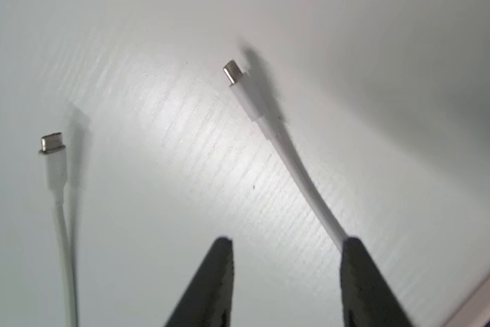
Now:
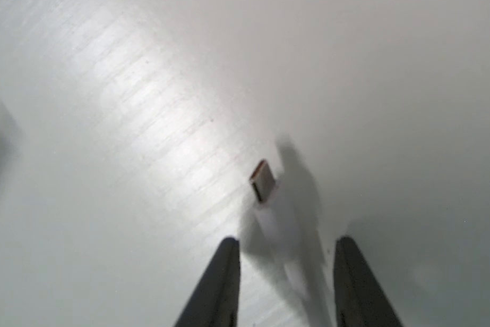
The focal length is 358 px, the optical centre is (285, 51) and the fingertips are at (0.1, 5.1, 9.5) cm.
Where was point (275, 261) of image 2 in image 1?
[250, 118]
